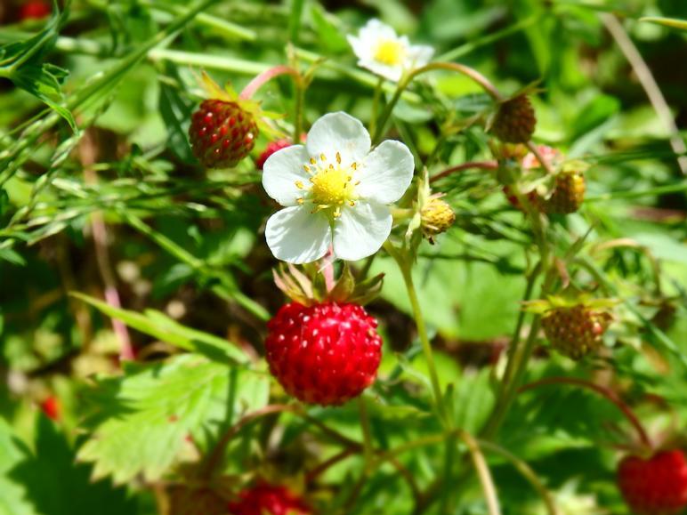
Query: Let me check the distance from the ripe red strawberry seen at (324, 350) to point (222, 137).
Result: Around 1 inch, point to point.
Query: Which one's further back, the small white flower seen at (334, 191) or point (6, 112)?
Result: Point (6, 112) sits farther back.
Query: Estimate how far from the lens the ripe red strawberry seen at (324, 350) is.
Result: 6 inches.
